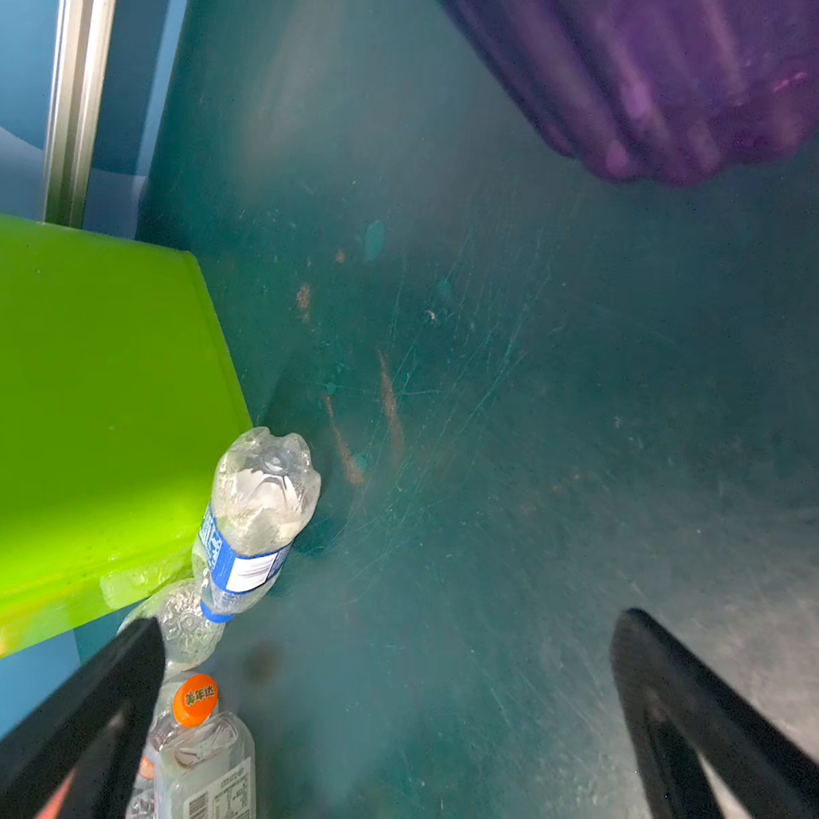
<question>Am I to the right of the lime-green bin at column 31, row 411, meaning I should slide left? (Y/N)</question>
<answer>Y</answer>
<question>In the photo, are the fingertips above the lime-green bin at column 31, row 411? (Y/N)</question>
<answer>N.</answer>
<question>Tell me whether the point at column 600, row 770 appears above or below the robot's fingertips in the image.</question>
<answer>In the image, the point at column 600, row 770 is below the robot's fingertips.</answer>
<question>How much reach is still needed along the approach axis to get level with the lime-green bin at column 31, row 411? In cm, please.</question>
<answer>About 16.0 centimeters.</answer>
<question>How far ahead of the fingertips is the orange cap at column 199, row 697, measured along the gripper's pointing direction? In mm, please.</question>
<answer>The orange cap at column 199, row 697 is 153 millimeters ahead.</answer>
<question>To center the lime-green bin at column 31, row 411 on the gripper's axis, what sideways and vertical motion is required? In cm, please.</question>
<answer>Shift 18.7 centimeters to the left and 4.4 centimeters down.</answer>
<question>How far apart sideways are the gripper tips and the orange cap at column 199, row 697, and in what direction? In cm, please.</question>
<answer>From here, 13.2 centimeters to the left.</answer>
